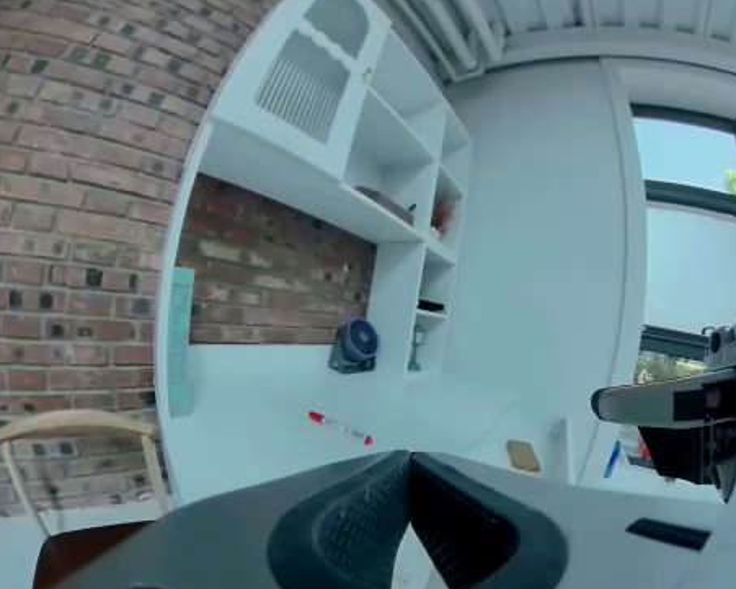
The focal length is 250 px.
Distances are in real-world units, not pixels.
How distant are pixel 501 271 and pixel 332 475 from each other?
43.64 inches

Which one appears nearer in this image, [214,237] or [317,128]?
[317,128]

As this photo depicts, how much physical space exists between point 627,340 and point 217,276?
148.5 centimetres

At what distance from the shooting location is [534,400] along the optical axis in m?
0.827

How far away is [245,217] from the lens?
0.721 m

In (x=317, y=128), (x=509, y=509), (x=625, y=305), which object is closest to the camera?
(x=509, y=509)

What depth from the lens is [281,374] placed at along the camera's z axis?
2.308 ft

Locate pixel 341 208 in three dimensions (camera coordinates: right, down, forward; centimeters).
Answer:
(-7.8, -25.0, 71.5)

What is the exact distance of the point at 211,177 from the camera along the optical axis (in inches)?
24.85

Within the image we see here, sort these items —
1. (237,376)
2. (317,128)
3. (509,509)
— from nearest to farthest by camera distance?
(509,509), (317,128), (237,376)

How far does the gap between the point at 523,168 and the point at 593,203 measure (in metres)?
0.369

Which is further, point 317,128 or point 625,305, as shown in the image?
point 625,305

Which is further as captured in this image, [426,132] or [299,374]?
[426,132]

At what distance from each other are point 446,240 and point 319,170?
745 millimetres

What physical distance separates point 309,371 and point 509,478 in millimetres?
780

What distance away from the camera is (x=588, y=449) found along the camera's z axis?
2.163ft

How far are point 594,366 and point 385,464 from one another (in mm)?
1133

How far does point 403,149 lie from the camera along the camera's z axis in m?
0.855

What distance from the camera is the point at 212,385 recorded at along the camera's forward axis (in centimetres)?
52.4

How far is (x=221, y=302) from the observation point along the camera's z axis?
26.99 inches

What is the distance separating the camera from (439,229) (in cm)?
108.1

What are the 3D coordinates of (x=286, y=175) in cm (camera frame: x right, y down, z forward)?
(-19.4, -28.1, 56.4)

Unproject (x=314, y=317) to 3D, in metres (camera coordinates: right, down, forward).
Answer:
(-0.204, 0.083, 0.931)
